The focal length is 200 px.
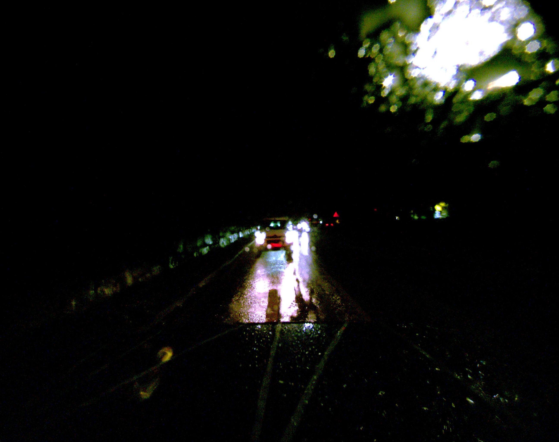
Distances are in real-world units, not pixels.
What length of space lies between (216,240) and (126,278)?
546cm

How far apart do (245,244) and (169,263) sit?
25.1 feet

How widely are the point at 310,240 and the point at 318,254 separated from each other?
6.46 m

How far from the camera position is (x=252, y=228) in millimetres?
22683

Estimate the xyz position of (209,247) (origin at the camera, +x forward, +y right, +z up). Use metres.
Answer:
(8.59, -3.13, -1.05)

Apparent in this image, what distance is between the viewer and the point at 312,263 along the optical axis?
7.53 m

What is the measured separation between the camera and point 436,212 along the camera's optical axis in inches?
2701

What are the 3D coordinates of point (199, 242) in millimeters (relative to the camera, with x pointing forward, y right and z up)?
(7563, -3111, -724)

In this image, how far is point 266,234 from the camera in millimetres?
9513

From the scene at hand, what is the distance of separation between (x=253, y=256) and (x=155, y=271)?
16.2 feet

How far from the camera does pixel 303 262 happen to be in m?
7.77

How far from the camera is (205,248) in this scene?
8.05 meters

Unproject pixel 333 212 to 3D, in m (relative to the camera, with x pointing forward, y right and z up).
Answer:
(28.88, 7.76, 1.51)

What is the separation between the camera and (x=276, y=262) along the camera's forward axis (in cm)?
835

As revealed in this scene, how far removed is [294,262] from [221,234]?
4622 mm

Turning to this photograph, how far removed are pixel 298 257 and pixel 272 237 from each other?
150 cm

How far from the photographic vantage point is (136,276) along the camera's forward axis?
4.11m

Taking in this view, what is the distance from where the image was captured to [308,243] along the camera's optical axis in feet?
46.4
